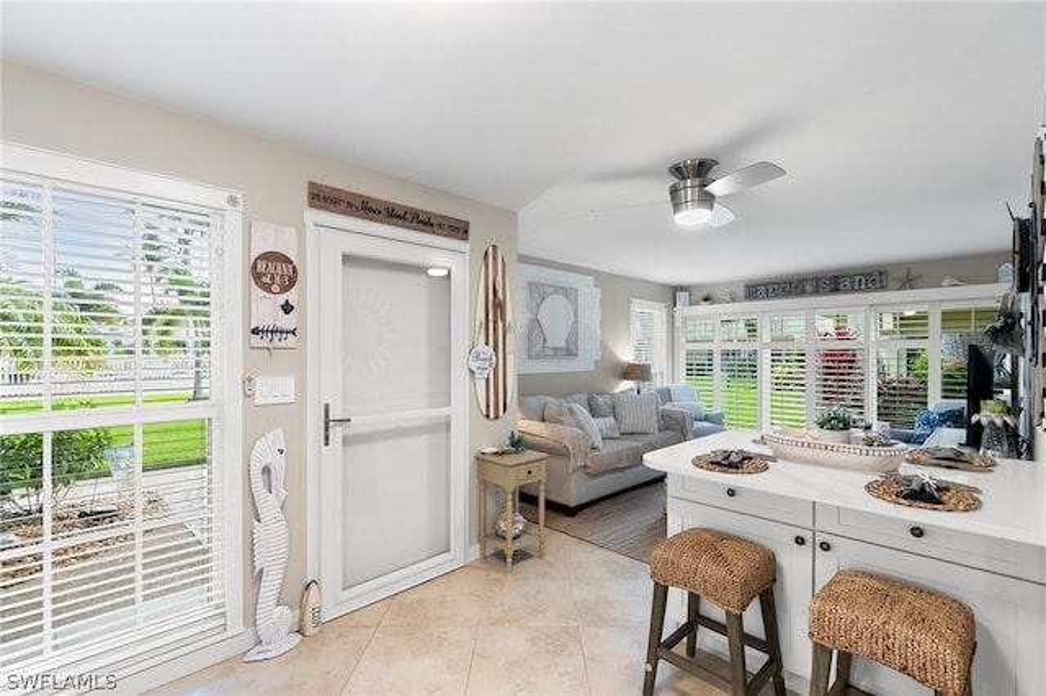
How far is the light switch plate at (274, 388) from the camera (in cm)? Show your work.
Edges: (253, 390), (295, 390)
Actual size ≈ 20.2 cm
Size in the image = 295 - 253 = 42 px
Focal length ≈ 480 px
Depth = focal length × actual size / size in the image = 480 × 20.2 / 42 = 230.9 cm
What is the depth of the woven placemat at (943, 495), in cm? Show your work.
Edges: (865, 489), (982, 502)
Actual size ≈ 37.9 cm
Size in the image = √((982 - 865)² + (502 - 489)²) = 118 px
Depth = focal length × actual size / size in the image = 480 × 37.9 / 118 = 154.2 cm
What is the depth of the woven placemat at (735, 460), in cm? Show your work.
Edges: (691, 460), (769, 463)
Actual size ≈ 32.4 cm
Size in the image = √((769 - 691)² + (463 - 460)²) = 78 px
Depth = focal length × actual size / size in the image = 480 × 32.4 / 78 = 199.4 cm
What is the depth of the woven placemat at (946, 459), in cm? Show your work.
Edges: (907, 453), (996, 464)
Actual size ≈ 37.7 cm
Size in the image = √((996 - 907)² + (464 - 453)²) = 90 px
Depth = focal length × actual size / size in the image = 480 × 37.7 / 90 = 201.1 cm
